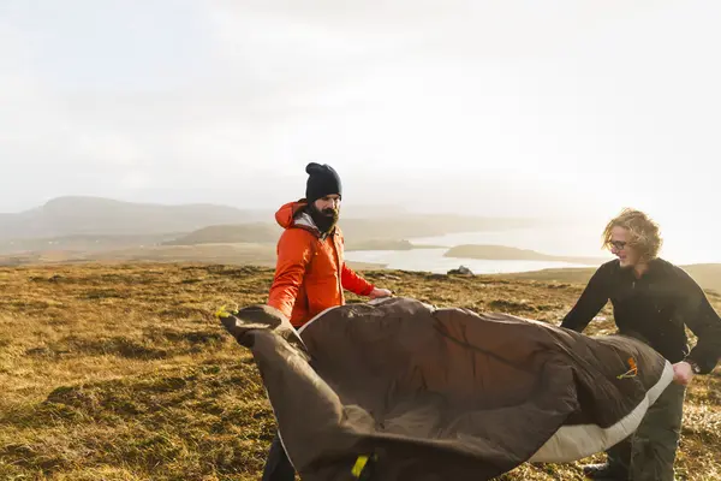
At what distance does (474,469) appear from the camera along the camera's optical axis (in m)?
2.66

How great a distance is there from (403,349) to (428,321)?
0.34 meters

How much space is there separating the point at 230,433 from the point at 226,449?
0.55m

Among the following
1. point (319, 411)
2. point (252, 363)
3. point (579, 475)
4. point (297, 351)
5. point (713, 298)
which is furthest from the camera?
point (713, 298)

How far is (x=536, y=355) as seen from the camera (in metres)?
3.13

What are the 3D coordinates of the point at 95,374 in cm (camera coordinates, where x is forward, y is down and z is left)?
(982, 338, 669)

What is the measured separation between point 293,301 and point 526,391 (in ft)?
7.33

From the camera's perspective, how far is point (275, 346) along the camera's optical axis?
3.03 metres

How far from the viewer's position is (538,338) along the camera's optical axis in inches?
124

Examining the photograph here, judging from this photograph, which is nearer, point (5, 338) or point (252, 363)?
point (252, 363)

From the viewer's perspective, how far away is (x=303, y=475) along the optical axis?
8.64 feet

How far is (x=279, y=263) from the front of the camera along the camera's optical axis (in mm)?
4035

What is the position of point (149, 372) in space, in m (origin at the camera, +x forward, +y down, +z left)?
(9.50, 3.21, 5.15)

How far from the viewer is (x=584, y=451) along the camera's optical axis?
3.03 metres

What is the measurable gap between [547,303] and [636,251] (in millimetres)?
18436

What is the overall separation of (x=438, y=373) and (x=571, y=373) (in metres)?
1.02

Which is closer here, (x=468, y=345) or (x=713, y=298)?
(x=468, y=345)

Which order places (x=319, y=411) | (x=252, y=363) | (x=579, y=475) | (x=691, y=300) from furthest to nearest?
(x=252, y=363) > (x=579, y=475) > (x=691, y=300) > (x=319, y=411)

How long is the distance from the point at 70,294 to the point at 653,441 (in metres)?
25.2

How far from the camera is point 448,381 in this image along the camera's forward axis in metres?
3.21

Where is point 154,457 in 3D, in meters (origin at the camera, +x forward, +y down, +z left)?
(6.01, 3.35, 3.18)

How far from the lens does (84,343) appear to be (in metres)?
12.4

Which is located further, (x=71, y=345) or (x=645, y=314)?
(x=71, y=345)
